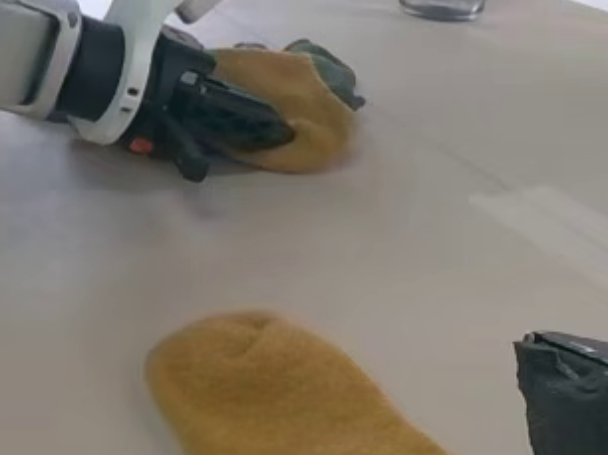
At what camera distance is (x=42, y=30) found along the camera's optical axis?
1.142 ft

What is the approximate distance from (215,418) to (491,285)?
0.503 ft

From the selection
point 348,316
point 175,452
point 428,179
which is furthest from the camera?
point 428,179

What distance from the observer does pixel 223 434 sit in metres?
0.247

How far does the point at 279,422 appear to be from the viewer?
0.827ft

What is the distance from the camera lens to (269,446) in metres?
0.243

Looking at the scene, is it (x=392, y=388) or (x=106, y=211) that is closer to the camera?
(x=392, y=388)

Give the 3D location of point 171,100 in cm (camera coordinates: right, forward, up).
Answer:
(-6.9, 41.0, 6.6)

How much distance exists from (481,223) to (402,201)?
0.040m

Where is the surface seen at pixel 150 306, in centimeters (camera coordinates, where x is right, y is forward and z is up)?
(-6.2, 31.0, -3.2)

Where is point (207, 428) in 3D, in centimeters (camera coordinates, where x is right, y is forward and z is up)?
(-3.1, 24.8, -6.5)

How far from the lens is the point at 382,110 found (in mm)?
532

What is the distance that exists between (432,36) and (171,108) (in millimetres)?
355

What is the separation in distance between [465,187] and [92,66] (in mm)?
206

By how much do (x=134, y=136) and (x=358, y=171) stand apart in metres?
0.125

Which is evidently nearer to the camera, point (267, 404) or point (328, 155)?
point (267, 404)

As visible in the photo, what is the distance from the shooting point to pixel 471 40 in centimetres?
70.7

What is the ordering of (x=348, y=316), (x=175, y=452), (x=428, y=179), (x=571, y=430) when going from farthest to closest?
(x=428, y=179), (x=348, y=316), (x=175, y=452), (x=571, y=430)

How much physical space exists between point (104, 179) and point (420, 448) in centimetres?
23.0

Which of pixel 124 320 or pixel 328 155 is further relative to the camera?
pixel 328 155

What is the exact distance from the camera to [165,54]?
0.401 meters

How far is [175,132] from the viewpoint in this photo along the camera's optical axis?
40.9 cm

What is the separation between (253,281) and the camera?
335mm
